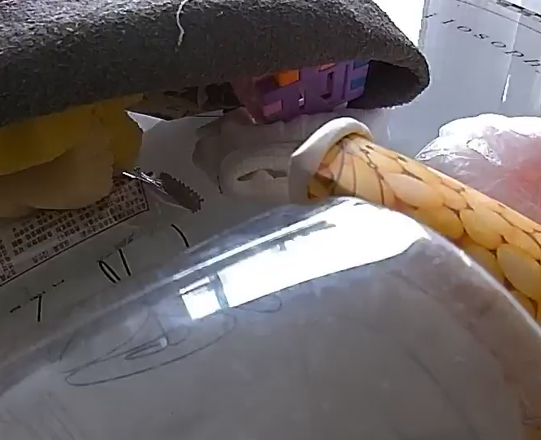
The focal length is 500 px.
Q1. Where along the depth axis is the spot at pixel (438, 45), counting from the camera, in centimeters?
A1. around 32.5 cm

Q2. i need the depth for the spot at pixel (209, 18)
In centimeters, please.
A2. around 12.1 cm

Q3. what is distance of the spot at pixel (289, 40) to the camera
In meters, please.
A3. around 0.132 m

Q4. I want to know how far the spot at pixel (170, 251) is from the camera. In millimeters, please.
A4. around 171 mm

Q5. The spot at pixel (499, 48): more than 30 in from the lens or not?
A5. no

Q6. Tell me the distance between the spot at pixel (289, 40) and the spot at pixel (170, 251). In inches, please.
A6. around 3.2 in

